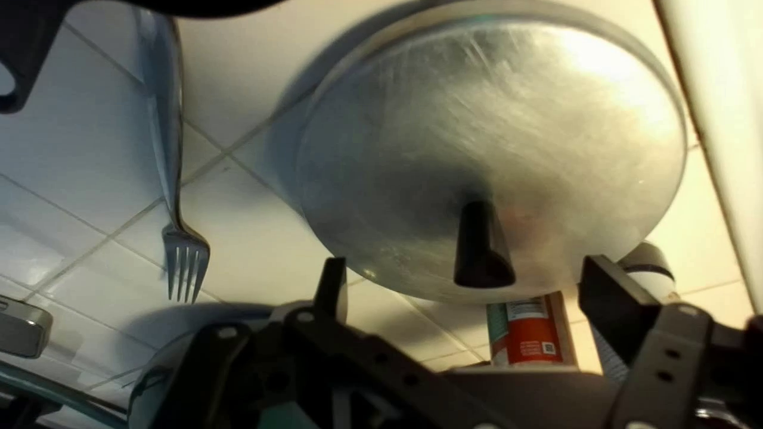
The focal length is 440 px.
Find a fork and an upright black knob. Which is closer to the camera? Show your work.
Fork: pixel (174, 179), depth ≈ 20.6 cm
Upright black knob: pixel (484, 249), depth ≈ 15.5 cm
Compare the depths: 15.5 < 20.6
Closer: upright black knob
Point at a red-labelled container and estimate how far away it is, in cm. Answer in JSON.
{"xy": [533, 337], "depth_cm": 23.1}
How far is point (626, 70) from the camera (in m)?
0.132
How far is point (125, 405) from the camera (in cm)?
48.0
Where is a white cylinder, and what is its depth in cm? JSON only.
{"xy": [651, 276], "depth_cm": 21.3}
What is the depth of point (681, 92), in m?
0.169
